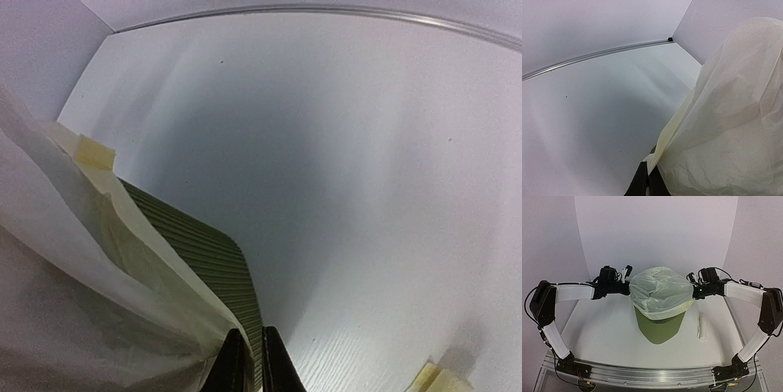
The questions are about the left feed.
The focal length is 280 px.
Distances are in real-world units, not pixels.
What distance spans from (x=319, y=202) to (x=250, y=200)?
74 millimetres

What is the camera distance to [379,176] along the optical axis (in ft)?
0.825

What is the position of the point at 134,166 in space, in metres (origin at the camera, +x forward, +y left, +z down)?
(0.391, 0.179, -0.044)

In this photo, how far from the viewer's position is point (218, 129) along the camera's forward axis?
345 mm

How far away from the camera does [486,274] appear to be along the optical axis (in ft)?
0.609

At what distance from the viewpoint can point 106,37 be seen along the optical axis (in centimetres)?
63.7

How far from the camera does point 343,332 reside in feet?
0.739

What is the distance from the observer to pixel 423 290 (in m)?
0.207

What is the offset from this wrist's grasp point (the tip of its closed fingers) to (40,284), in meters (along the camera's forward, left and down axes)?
(0.011, 0.103, -0.010)

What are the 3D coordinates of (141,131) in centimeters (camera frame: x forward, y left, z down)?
(41.0, 17.9, -10.3)

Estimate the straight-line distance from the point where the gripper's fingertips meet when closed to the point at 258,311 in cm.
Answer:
17.7

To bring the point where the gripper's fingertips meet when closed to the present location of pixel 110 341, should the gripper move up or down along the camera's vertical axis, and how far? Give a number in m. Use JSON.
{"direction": "down", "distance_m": 0.019}

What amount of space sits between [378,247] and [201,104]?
28.9 centimetres

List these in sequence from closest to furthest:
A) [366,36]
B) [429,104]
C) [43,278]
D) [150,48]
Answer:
[43,278] → [429,104] → [366,36] → [150,48]

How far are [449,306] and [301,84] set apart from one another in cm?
28.6

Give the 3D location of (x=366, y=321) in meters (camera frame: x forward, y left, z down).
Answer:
(0.221, -0.099, 0.111)

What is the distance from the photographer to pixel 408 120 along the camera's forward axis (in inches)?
9.97

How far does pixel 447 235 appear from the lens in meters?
0.211

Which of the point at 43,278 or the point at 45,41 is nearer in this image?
the point at 43,278

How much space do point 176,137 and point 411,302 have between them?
343mm

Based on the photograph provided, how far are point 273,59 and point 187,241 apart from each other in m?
0.271

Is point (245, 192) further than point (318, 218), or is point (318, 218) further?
point (245, 192)

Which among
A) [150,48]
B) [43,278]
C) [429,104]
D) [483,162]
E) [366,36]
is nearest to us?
[43,278]

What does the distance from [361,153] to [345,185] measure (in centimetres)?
3.8

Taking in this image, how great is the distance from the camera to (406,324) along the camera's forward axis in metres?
0.205

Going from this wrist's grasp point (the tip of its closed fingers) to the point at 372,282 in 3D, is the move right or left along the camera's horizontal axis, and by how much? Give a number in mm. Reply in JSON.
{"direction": "right", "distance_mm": 106}

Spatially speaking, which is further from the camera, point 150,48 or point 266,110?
point 150,48
